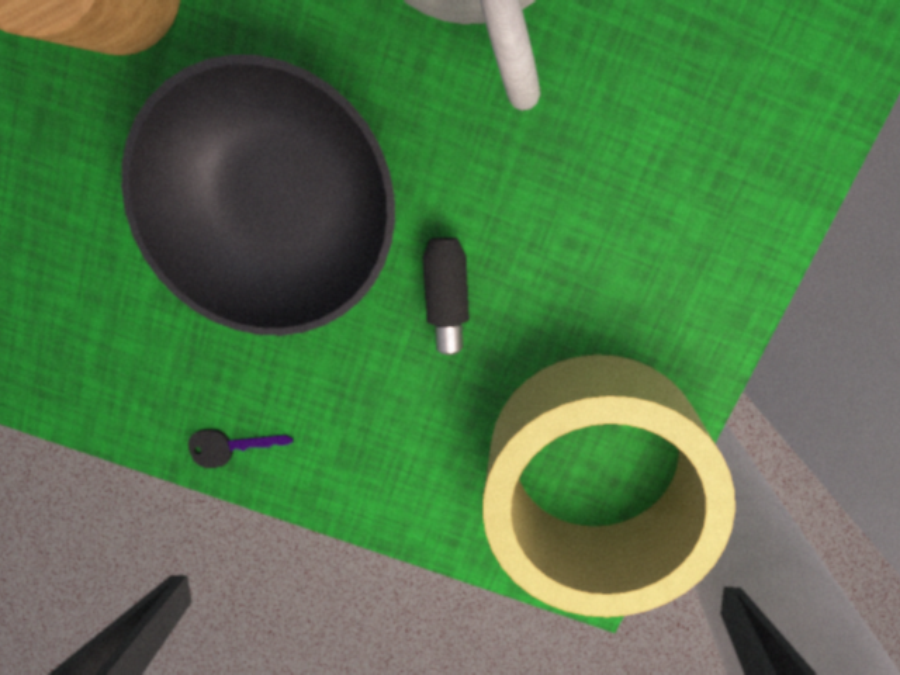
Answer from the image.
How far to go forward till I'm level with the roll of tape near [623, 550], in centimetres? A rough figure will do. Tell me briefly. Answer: Roughly 16 centimetres ahead of the tips.
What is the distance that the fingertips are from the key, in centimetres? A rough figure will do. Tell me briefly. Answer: Estimated at 23 centimetres.
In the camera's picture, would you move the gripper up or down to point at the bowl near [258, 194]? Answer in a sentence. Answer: Nudge it up.
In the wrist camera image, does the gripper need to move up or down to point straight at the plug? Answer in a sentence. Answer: That's a move up.
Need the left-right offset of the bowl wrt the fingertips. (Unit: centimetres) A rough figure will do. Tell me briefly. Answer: 10 centimetres to the left, approximately.
